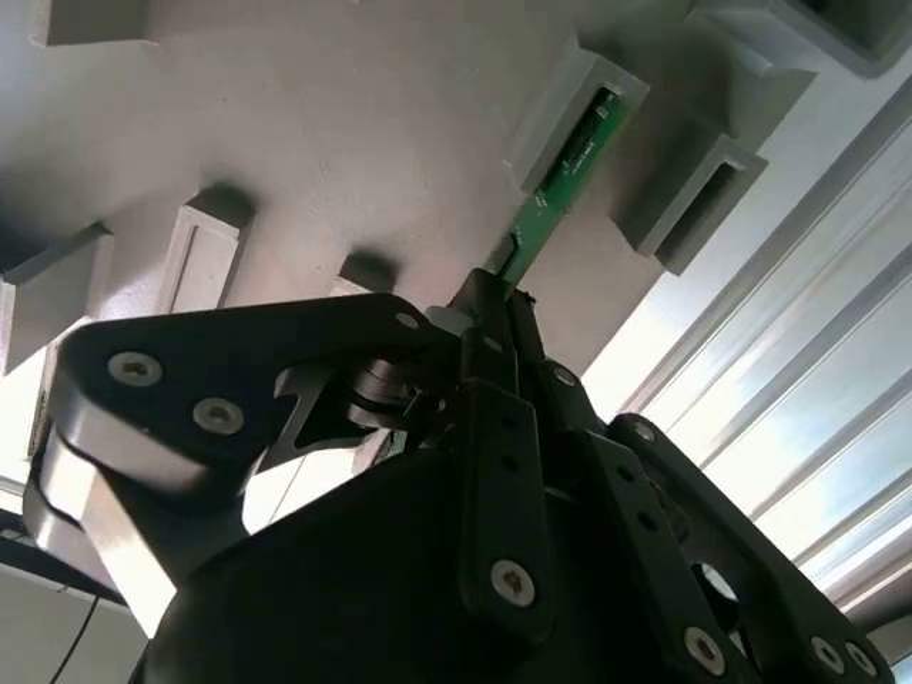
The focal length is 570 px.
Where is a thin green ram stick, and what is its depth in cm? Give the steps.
Position in the image: (546, 207)
Edge pixels: (500, 275), (619, 98)
Apparent span = sqrt((619 - 500)**2 + (275 - 98)**2) = 213 px
Real span ~ 5.6 cm
Depth = focal length * real span / apparent span = 570 * 5.6 / 213 = 15.0 cm
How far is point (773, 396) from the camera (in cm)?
21.1
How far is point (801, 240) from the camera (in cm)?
17.9
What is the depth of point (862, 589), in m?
0.267
